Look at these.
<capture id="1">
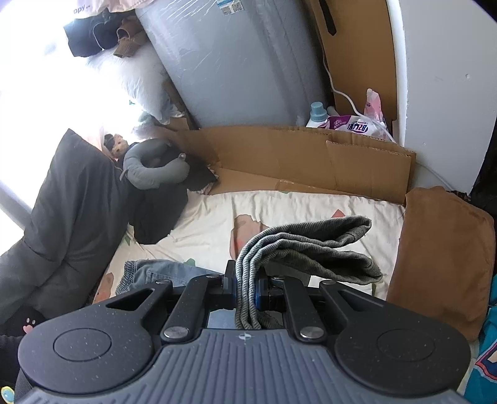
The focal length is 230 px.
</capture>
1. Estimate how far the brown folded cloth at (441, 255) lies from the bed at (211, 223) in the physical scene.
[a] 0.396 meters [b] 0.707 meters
[b] 0.707 meters
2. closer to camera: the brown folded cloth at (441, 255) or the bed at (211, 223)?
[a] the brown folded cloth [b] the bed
[a] the brown folded cloth
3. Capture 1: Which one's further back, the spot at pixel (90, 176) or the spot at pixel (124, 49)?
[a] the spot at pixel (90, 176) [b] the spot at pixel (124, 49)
[a] the spot at pixel (90, 176)
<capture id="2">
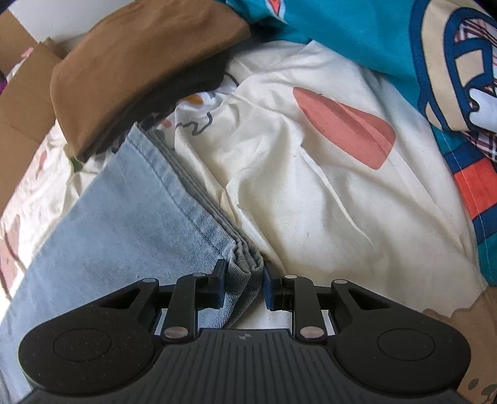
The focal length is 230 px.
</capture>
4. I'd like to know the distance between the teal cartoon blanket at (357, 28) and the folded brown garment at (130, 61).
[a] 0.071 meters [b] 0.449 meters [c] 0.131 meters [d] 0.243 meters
[d] 0.243 meters
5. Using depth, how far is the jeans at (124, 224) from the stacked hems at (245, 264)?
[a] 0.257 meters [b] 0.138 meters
[b] 0.138 meters
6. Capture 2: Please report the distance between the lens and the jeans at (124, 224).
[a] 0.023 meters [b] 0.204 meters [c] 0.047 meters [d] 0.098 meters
[b] 0.204 meters
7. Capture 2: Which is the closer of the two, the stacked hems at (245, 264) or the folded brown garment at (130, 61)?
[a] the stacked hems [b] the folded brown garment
[a] the stacked hems
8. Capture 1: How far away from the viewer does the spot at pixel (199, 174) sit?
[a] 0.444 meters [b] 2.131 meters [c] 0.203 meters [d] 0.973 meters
[d] 0.973 meters
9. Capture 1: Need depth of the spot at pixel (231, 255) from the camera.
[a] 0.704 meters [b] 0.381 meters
[a] 0.704 meters
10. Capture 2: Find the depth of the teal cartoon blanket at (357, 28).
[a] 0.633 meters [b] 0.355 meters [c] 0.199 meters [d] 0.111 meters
[d] 0.111 meters
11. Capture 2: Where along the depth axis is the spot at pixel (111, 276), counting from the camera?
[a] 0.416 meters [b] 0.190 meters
[b] 0.190 meters
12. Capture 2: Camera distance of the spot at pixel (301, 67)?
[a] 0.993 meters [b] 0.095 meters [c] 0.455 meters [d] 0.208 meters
[d] 0.208 meters
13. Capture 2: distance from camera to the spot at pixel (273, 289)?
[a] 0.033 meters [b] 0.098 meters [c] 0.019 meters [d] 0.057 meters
[b] 0.098 meters
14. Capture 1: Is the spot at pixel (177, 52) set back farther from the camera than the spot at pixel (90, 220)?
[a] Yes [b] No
[b] No
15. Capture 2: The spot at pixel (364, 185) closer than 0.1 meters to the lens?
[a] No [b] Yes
[a] No
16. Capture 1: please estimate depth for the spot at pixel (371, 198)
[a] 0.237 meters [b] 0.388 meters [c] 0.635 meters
[c] 0.635 meters
